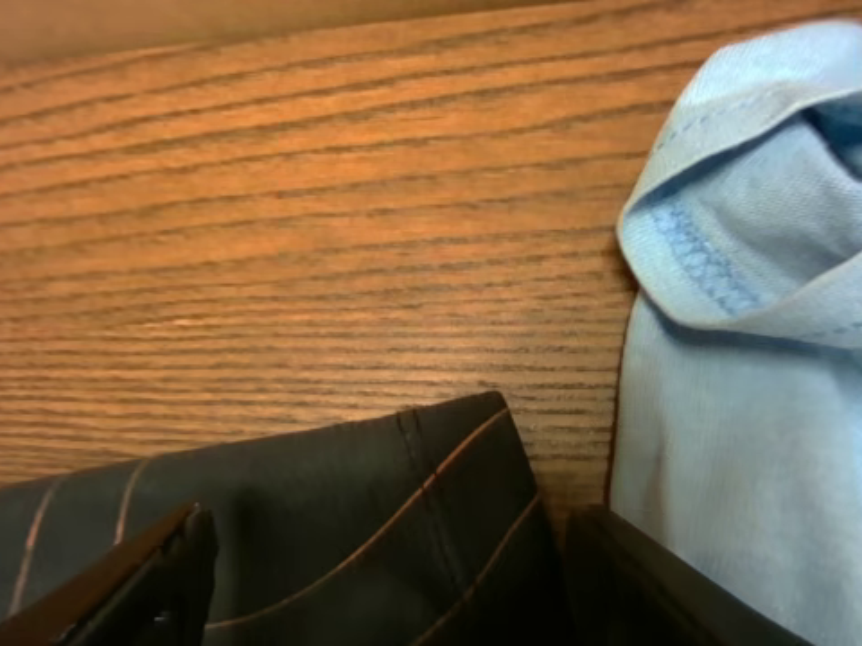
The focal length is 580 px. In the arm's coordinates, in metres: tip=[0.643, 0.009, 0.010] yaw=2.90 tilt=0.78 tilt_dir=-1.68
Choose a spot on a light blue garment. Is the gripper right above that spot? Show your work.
Light blue garment: at (791, 474)
Spot straight below the gripper: (394, 533)
Offset right in the image ≈ 0.062 m
Offset up in the image ≈ 0.009 m
Image right, in the arm's axes = (cos(yaw), sin(yaw)) = (cos(2.90), sin(2.90)) = (-0.971, 0.239)
Image up, in the arm's axes = (-sin(yaw), cos(yaw)) = (-0.239, -0.971)
Move = offset right × image right + offset up × image up = 0.062 × (-0.971, 0.239) + 0.009 × (-0.239, -0.971) = (-0.062, 0.006) m
New position = tip + move = (0.643, 0.009) + (-0.062, 0.006) = (0.581, 0.015) m
Distance to move = √((-0.062)² + 0.006²) = 0.062 m
Lined up (within 0.02 m)? 0.062 ≥ 0.02, so no
